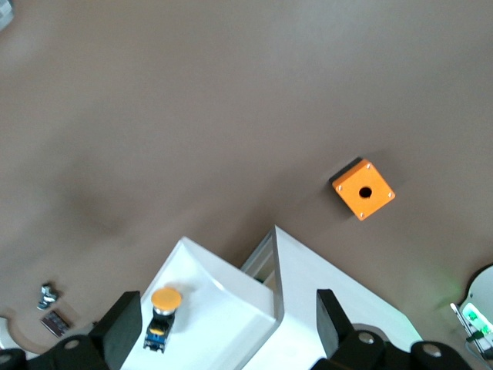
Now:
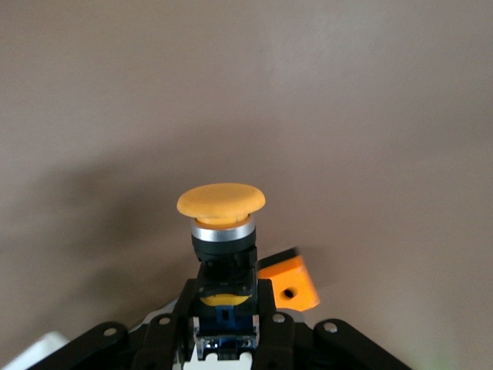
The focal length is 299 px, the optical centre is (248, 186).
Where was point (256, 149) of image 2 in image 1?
[299, 74]
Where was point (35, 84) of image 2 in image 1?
[112, 80]
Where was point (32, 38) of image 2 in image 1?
[103, 44]
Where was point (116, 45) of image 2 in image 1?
[165, 26]
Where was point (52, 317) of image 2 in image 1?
hidden
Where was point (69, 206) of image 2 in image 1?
[160, 174]
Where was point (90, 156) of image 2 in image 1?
[166, 125]
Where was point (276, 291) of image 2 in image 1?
[354, 191]
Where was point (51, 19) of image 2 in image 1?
[113, 24]
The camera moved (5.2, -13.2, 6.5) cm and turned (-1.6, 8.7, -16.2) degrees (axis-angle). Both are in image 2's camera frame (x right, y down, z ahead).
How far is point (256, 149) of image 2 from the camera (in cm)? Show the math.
In image 1: (299, 74)
Lens distortion: small
With the camera's turn undone = (299, 74) rotated by (1.6, -8.7, 16.2) degrees = (284, 79)
Disparity in y = 79 - 149 = -70 px
Pixels from centre = 79 - 186 = -107 px
Depth = (focal length × move down - pixels from centre × move ahead) / disparity = (299 × (-13.2) - (-107) × 6.5) / (-70) = (-3946.8 - (-695.5)) / (-70) = -3251.3 / (-70) = 46.4 cm
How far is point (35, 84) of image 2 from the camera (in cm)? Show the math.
In image 1: (112, 80)
Lens distortion: small
With the camera's turn undone = (112, 80) rotated by (1.6, -8.7, 16.2) degrees = (92, 18)
Disparity in y = 18 - 84 = -66 px
Pixels from centre = 18 - 186 = -168 px
Depth = (focal length × move down - pixels from centre × move ahead) / disparity = (299 × (-13.2) - (-168) × 6.5) / (-66) = (-3946.8 - (-1092)) / (-66) = -2854.8 / (-66) = 43.3 cm
